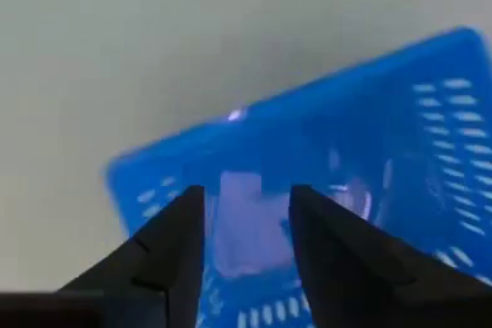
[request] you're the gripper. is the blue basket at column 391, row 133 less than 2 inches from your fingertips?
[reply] No.
